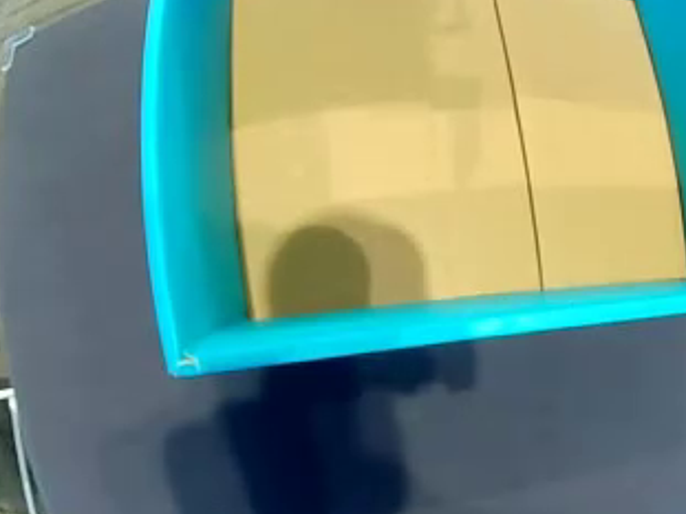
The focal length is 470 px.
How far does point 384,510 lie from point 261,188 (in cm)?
25.6

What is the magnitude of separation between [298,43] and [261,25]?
0.04 m

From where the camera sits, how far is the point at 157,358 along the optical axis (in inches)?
12.87

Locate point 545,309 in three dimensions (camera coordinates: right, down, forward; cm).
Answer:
(8.9, 2.1, 19.2)

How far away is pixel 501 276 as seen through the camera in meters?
0.32

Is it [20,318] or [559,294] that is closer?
[559,294]

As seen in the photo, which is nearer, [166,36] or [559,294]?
[166,36]

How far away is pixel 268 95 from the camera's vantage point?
33.4 cm

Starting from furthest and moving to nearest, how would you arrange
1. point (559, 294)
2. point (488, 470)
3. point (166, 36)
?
1. point (488, 470)
2. point (559, 294)
3. point (166, 36)

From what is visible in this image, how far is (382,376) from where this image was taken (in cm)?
32.2

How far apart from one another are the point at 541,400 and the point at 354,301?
161 millimetres

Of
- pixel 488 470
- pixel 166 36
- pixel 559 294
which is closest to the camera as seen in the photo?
pixel 166 36

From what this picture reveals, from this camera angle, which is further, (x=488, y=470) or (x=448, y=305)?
(x=488, y=470)

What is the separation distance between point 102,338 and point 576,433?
38.3 centimetres

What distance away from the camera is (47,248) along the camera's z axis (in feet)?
1.11

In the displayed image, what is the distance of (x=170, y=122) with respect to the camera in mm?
214

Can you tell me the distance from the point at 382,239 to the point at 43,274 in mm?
281

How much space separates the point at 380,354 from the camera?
323 mm

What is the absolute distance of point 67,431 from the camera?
326 mm

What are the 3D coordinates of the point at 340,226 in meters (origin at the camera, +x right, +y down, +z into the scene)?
(-0.002, -0.022, 0.327)

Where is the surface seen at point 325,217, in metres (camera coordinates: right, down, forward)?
(-0.013, -0.028, 0.328)

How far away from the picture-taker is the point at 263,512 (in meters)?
0.32

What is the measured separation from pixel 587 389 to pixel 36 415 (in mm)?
465
